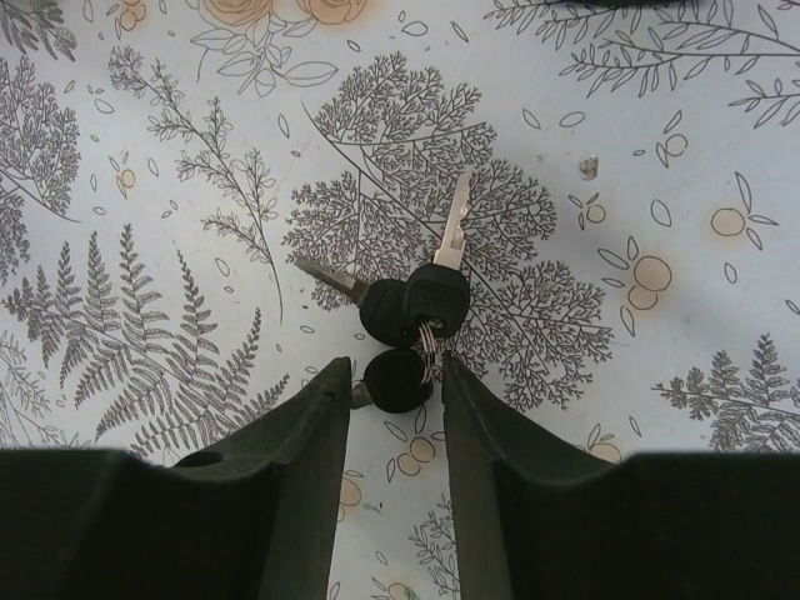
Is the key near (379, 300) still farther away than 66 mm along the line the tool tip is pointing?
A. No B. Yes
A
